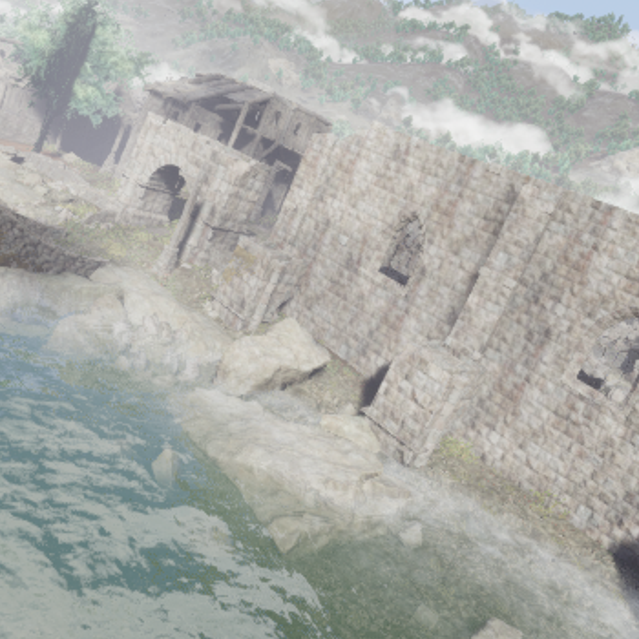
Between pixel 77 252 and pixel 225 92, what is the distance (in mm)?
19136

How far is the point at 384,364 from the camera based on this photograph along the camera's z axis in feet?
80.2

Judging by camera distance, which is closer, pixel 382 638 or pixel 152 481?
pixel 382 638

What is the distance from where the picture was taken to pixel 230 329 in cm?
2526

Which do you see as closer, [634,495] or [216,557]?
[216,557]

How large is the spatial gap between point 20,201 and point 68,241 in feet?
18.6

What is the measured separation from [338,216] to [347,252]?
1709 millimetres

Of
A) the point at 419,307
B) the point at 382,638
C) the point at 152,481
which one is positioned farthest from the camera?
the point at 419,307

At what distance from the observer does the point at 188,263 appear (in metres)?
28.8

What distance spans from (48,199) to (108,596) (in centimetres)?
2619

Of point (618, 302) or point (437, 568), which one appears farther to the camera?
point (618, 302)

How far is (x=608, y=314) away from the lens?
20187mm

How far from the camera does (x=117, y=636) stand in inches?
468

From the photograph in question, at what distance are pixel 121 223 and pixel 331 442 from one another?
62.5 ft

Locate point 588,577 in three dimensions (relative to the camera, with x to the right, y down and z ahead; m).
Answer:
(7.57, 7.19, 18.94)

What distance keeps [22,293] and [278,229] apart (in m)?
11.5

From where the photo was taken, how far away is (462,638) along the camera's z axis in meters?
15.0

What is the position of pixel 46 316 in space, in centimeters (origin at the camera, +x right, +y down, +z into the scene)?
(-1054, -16, 2168)

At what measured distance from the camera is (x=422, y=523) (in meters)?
17.9

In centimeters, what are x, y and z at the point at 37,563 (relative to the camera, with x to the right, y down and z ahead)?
(-597, 503, 1250)

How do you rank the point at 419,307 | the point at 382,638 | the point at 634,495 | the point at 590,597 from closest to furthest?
the point at 382,638
the point at 590,597
the point at 634,495
the point at 419,307

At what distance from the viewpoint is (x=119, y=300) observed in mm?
24495

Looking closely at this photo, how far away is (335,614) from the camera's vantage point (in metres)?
14.6
